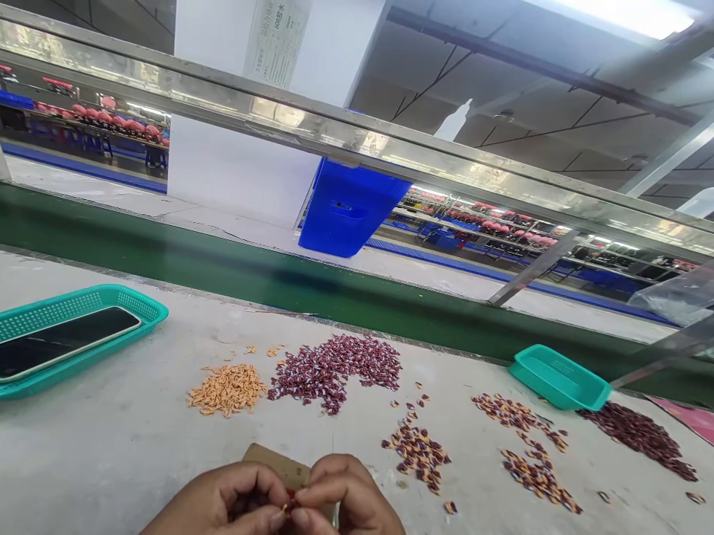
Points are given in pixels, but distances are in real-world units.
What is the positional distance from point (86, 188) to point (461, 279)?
6.044 feet

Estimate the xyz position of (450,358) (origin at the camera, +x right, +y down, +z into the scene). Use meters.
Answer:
(0.216, 0.292, 0.633)

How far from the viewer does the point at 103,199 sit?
72.4 centimetres

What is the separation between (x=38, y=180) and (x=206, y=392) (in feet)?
4.21

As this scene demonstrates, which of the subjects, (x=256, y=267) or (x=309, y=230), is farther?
(x=309, y=230)

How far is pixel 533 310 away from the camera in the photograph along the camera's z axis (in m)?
1.37

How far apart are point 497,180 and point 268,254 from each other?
2.201 feet

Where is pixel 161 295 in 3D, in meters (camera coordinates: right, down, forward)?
(-0.403, 0.079, 0.418)

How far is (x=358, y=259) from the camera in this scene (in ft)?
3.64

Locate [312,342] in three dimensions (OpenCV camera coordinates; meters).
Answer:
(-0.093, 0.204, 0.480)

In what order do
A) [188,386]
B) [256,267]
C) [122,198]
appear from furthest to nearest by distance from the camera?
[122,198]
[256,267]
[188,386]

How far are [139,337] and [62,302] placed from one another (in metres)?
0.14

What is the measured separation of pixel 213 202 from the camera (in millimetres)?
1103

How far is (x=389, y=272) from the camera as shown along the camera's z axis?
1.09 m

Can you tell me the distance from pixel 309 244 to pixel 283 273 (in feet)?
0.99

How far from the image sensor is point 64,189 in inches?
27.08

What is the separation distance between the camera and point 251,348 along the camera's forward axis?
396mm

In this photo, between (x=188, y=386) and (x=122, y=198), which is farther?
(x=122, y=198)

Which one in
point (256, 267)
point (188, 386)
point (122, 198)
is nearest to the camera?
point (188, 386)

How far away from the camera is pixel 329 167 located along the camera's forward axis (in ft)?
2.57

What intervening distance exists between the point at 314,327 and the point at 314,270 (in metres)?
0.36

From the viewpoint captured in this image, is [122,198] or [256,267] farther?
[122,198]

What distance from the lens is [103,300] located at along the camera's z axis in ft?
1.09
